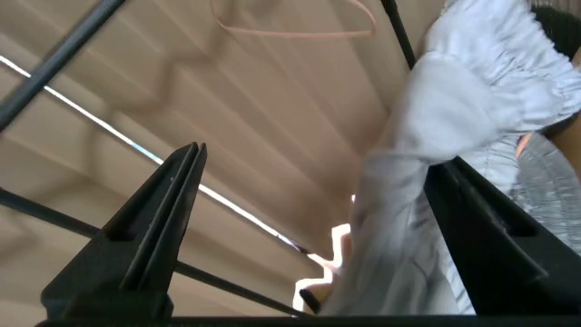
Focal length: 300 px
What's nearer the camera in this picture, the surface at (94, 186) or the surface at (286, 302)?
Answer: The surface at (94, 186)
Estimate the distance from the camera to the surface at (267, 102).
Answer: 838 mm
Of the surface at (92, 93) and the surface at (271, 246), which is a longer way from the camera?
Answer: The surface at (271, 246)
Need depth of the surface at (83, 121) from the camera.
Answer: 577 mm
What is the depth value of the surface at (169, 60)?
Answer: 641 mm
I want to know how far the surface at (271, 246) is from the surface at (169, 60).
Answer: 682 mm
